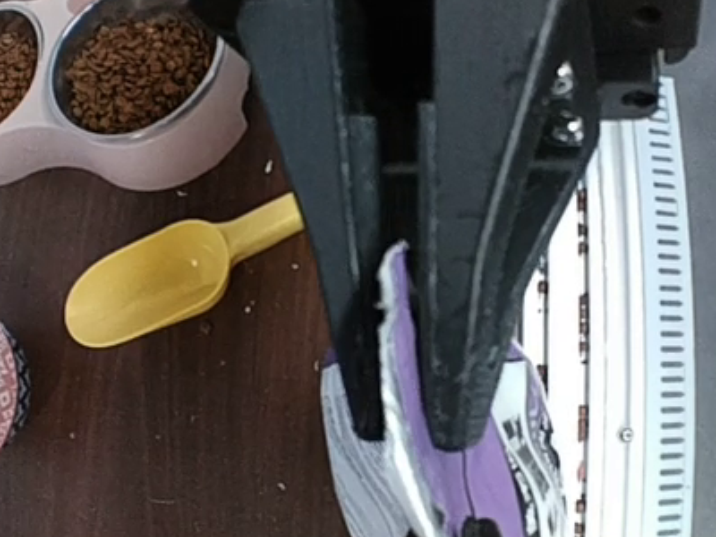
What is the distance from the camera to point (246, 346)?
40.7 centimetres

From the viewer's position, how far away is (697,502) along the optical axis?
0.356 m

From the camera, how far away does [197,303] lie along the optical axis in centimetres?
37.6

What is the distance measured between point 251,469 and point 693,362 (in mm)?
317

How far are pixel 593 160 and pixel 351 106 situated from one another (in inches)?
14.47

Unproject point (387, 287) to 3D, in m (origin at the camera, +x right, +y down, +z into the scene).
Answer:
(0.005, 0.003, 0.095)

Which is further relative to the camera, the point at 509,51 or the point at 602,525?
the point at 602,525

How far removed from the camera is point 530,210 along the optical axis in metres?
0.117

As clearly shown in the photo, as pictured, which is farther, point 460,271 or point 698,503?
point 698,503

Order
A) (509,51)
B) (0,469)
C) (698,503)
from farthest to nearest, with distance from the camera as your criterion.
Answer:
(0,469) > (698,503) > (509,51)

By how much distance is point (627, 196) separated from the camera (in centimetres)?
40.7

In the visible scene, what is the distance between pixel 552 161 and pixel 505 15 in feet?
0.148

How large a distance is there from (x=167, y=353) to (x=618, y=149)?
0.361m

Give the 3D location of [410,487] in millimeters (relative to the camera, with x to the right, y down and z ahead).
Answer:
(7, 32, 83)

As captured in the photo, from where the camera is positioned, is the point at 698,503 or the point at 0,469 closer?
the point at 698,503

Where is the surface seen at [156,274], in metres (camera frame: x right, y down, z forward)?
(-0.132, 0.005, 0.380)

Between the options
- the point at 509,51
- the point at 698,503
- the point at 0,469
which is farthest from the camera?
the point at 0,469

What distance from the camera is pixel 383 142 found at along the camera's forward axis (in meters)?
0.117

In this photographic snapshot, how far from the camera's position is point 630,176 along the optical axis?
1.344 feet

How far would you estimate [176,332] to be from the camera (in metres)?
0.413

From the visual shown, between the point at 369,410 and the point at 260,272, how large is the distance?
1.075 feet

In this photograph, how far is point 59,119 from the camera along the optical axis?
38.3 cm
